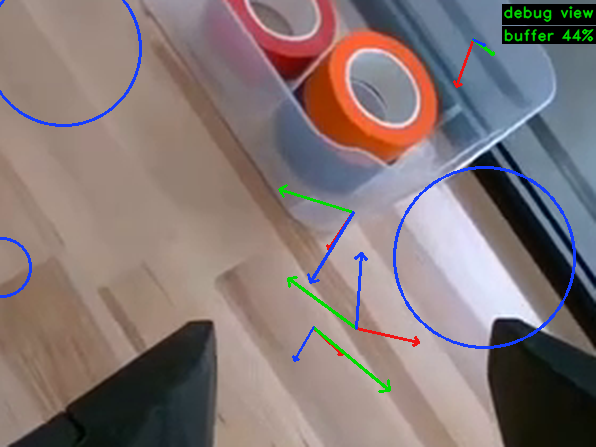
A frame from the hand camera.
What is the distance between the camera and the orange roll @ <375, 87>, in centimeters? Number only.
34.0

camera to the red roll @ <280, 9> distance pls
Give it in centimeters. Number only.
37.0

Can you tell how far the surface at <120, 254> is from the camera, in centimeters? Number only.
29.7

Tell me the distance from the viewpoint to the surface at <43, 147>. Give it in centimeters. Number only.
29.7

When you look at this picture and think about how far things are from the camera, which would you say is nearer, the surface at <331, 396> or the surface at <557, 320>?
surface at <331, 396>

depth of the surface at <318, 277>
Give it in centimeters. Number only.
34.0

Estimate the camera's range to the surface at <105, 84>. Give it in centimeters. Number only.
32.3

